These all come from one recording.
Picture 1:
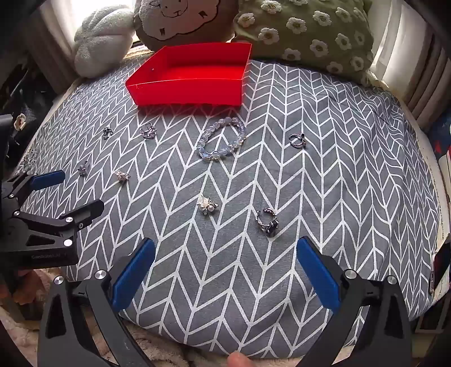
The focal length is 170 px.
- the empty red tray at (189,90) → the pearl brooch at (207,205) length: 0.180 m
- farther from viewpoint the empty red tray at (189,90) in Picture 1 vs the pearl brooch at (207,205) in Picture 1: the empty red tray
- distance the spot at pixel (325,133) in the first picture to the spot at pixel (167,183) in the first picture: 0.236 m
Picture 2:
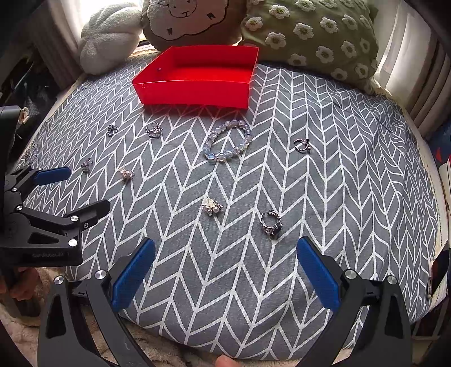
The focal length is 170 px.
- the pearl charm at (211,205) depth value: 0.182 m
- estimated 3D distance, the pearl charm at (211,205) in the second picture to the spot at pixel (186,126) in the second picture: 0.135 m
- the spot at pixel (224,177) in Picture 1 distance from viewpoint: 0.202 m
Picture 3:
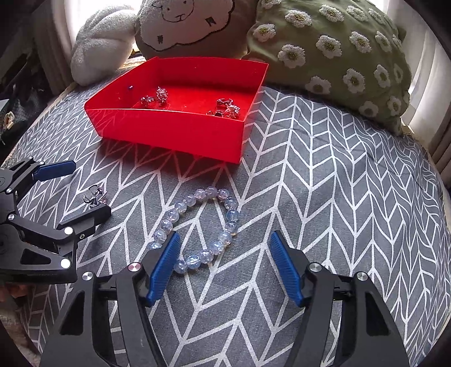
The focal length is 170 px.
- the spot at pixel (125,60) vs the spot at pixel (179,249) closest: the spot at pixel (179,249)
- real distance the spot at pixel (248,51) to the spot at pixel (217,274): 0.349 m
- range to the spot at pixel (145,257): 0.082 m
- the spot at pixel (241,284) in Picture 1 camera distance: 0.150 m
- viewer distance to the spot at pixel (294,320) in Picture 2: 0.127 m
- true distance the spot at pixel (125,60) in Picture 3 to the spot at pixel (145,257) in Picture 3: 0.595 m
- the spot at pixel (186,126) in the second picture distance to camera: 0.245 m
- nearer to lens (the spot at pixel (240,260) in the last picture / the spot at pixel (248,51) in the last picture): the spot at pixel (240,260) in the last picture
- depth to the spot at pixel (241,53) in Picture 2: 0.297 m
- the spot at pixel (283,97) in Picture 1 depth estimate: 0.260 m
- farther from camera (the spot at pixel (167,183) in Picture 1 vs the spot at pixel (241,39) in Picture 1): the spot at pixel (241,39) in Picture 1
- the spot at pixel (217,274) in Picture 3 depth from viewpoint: 0.111 m
